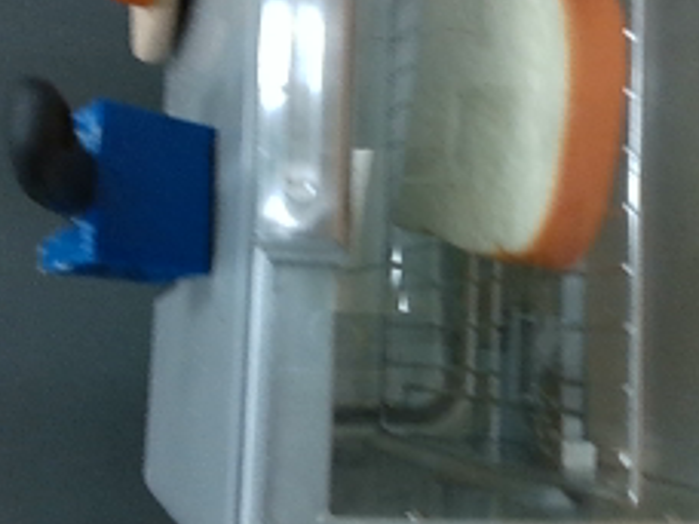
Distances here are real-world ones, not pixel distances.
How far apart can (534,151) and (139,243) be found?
0.419 feet

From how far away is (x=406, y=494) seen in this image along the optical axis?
28.8 centimetres

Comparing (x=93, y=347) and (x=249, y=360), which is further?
(x=93, y=347)

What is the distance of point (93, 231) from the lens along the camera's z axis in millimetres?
287

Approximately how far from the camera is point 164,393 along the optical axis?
392 mm

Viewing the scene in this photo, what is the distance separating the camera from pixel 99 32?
1.888 ft

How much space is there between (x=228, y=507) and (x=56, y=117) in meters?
0.117

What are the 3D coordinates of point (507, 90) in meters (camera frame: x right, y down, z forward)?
(0.054, -0.059, 0.317)

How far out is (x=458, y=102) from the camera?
35.3 centimetres

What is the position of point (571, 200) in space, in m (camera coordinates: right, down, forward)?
(0.070, -0.019, 0.292)

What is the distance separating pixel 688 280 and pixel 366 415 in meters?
0.210

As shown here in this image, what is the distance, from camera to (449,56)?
364 millimetres

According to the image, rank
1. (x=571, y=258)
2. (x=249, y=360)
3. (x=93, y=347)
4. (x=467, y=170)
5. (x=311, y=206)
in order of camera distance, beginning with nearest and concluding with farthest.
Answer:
1. (x=311, y=206)
2. (x=249, y=360)
3. (x=571, y=258)
4. (x=467, y=170)
5. (x=93, y=347)

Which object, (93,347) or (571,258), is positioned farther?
(93,347)

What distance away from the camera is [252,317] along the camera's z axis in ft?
0.877

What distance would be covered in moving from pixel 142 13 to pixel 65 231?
11.9cm

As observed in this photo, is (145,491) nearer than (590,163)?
No

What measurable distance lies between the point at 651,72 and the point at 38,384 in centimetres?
45.1

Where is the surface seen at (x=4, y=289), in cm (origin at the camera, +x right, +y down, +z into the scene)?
(-21.0, 1.7, 59.6)

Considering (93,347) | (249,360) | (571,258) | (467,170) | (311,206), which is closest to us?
(311,206)

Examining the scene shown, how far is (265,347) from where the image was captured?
0.869ft

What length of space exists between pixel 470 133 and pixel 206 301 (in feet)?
0.371

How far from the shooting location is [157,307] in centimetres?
42.6
